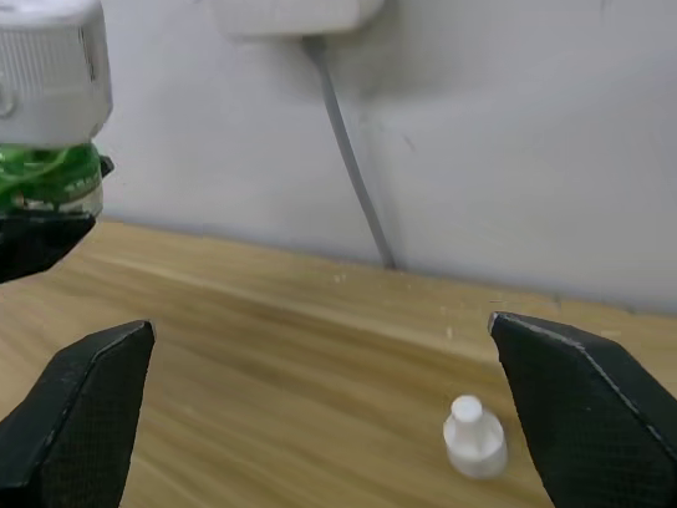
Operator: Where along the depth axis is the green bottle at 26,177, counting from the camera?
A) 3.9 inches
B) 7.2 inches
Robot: B) 7.2 inches
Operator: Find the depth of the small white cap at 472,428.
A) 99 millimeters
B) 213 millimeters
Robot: B) 213 millimeters
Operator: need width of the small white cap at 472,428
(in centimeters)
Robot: 2.6 centimeters
